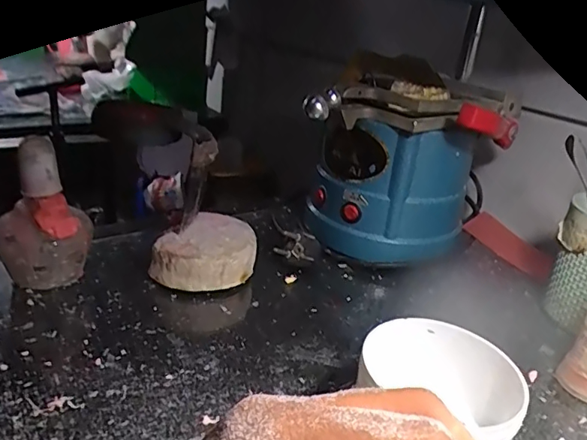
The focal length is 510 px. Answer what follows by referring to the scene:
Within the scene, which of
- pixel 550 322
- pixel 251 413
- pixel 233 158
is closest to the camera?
pixel 251 413

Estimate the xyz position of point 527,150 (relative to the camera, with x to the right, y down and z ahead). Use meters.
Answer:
(0.276, -0.082, 0.604)

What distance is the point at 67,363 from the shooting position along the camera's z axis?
349mm

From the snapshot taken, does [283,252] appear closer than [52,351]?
No

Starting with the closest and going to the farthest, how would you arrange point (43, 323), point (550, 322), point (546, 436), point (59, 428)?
point (59, 428) < point (546, 436) < point (43, 323) < point (550, 322)

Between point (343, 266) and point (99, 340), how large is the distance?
240mm

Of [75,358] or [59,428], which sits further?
[75,358]

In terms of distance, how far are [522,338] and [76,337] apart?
1.230 ft

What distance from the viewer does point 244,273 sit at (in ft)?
1.491

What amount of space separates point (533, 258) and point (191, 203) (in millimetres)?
404

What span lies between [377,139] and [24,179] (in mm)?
302

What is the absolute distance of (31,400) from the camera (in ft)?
1.027

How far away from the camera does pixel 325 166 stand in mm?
532

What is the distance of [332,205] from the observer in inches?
20.45

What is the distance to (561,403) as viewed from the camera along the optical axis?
36.7cm

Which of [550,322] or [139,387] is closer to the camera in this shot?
[139,387]

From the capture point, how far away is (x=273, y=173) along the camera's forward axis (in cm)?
109.0

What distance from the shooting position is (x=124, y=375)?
0.343 meters

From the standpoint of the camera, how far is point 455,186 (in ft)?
1.723

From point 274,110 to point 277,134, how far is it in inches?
2.00

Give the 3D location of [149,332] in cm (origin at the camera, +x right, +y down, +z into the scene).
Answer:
(-10.9, 8.5, 38.9)

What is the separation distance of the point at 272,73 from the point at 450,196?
61.6cm

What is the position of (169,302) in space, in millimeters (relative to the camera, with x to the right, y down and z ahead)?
(-103, 69, 423)
